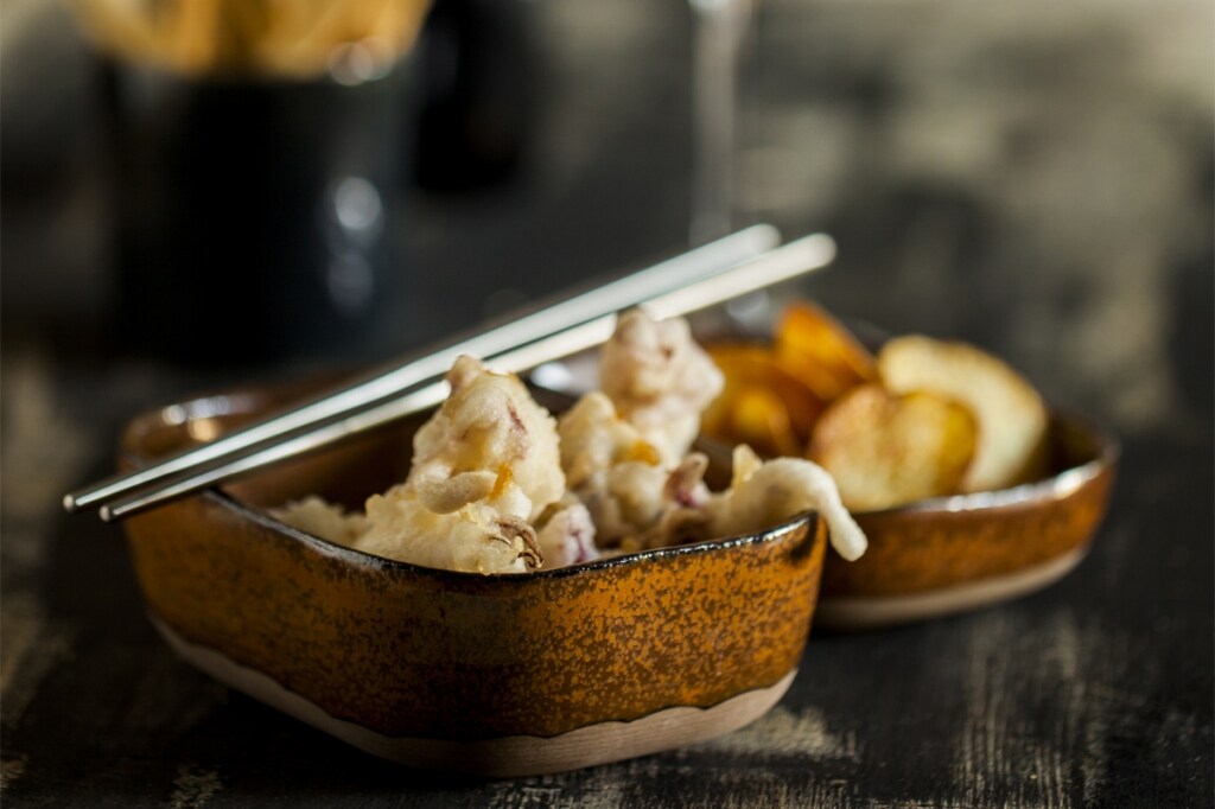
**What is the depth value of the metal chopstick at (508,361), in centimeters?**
around 63.3 centimeters

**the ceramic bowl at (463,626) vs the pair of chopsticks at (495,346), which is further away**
the pair of chopsticks

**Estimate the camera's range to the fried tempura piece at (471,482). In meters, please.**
around 0.534 meters

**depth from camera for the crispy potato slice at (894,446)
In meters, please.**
around 0.629 meters

